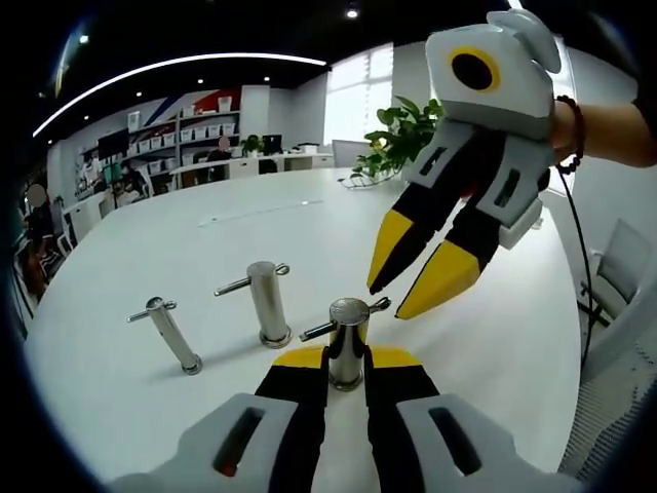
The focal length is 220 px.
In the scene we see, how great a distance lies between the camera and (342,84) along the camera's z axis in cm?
337.4

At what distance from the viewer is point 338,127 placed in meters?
3.782

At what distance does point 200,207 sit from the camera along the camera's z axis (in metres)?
0.474

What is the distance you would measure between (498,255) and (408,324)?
261 mm

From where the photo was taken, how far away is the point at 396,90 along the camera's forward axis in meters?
2.368

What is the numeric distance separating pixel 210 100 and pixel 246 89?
94.8cm

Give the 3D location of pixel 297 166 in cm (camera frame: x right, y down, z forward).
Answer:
(-77.0, -144.0, 352.4)

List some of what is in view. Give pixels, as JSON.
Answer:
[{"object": "thin wire cotter pin", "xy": [316, 329]}]

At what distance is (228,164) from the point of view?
2447mm

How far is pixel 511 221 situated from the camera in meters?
0.079

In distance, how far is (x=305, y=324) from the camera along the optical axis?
0.175 metres

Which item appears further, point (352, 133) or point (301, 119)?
point (301, 119)

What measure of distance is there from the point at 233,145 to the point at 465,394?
5.617 m

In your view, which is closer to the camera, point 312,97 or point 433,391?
point 433,391

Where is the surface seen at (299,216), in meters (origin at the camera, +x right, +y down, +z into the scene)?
(-0.083, -0.067, 0.420)

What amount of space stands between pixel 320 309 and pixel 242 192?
56.1cm

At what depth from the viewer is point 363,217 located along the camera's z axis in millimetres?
428

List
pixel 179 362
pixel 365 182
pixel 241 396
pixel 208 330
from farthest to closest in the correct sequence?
1. pixel 365 182
2. pixel 208 330
3. pixel 179 362
4. pixel 241 396
